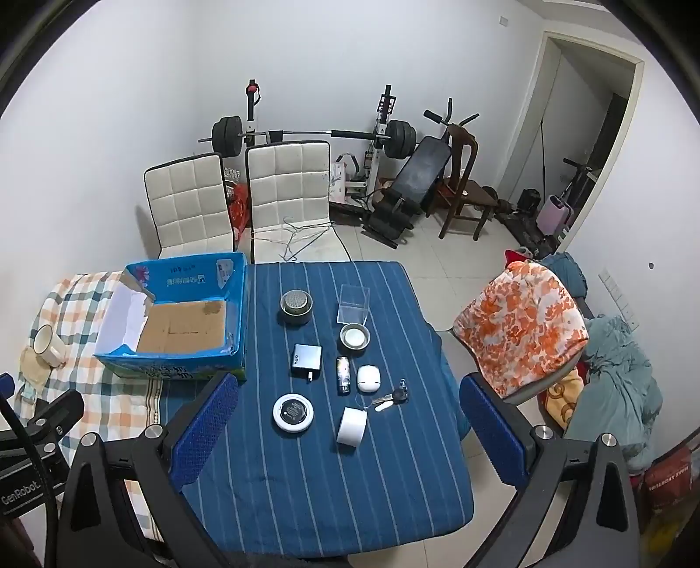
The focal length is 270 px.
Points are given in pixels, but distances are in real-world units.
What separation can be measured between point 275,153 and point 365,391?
1135mm

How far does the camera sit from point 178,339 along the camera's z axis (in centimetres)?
56.0

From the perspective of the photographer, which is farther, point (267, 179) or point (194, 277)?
point (267, 179)

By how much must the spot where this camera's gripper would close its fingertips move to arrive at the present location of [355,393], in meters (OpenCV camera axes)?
(0.012, 0.161, 0.416)

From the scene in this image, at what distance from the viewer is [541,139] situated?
2.083 m

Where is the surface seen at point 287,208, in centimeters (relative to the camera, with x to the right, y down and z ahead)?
(-32.2, -47.0, 135.3)

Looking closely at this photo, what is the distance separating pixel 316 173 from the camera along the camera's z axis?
4.179ft

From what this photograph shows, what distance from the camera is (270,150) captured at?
1125mm

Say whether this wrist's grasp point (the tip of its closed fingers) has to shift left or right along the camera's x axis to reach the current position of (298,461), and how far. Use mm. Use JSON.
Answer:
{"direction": "left", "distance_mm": 96}

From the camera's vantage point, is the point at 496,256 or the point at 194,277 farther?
the point at 496,256

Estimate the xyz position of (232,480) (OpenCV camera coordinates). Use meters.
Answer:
(-0.218, 0.340, 0.390)

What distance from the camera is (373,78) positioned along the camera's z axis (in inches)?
66.76

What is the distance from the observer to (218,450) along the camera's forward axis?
423mm

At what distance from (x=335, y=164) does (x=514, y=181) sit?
2.092 metres

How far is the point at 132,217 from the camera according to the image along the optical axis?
1040mm

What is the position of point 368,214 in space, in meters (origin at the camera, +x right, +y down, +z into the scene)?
(0.156, -0.672, 2.137)

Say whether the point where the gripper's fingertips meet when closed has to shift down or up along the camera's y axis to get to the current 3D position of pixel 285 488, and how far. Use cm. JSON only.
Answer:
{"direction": "down", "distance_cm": 31.1}

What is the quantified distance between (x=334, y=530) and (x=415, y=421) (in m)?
0.280

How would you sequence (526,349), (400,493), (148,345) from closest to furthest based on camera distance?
(400,493)
(148,345)
(526,349)

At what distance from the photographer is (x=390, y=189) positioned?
6.336 feet

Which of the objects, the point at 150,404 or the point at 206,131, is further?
the point at 206,131

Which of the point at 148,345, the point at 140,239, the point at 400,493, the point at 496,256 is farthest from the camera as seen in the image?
the point at 496,256

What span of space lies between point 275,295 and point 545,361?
87.2cm

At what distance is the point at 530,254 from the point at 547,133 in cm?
149.9

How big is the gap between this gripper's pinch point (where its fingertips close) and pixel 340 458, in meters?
0.420

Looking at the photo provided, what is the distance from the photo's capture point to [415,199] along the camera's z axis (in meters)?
1.931

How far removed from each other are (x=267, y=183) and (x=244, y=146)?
103.4cm
